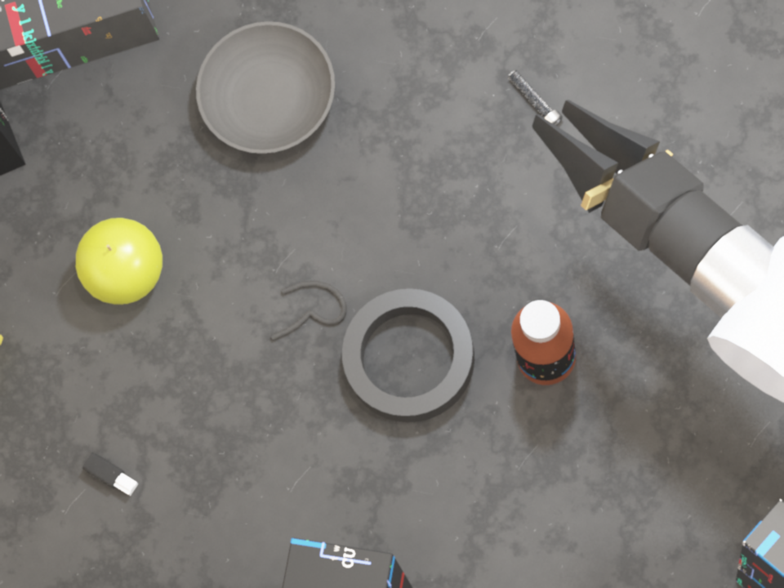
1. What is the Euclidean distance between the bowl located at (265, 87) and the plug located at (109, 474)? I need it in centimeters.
About 35 cm
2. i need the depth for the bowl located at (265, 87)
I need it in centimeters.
About 209 cm
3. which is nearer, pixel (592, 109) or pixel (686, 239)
Pixel (686, 239)
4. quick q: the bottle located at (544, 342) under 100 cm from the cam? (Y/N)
N
